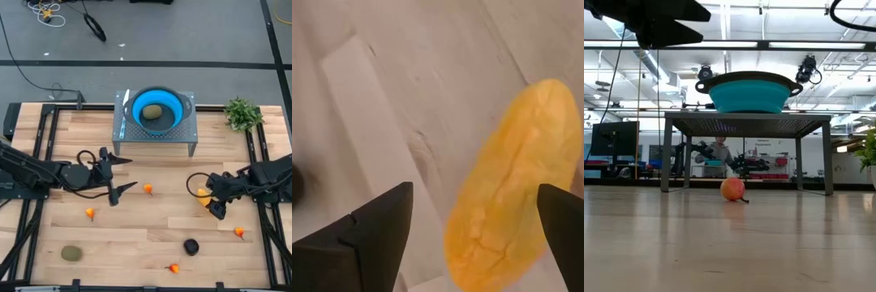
In 3D, how far are the fingertips from the yellow oblong fruit at (518,182) in meters?
~0.020m
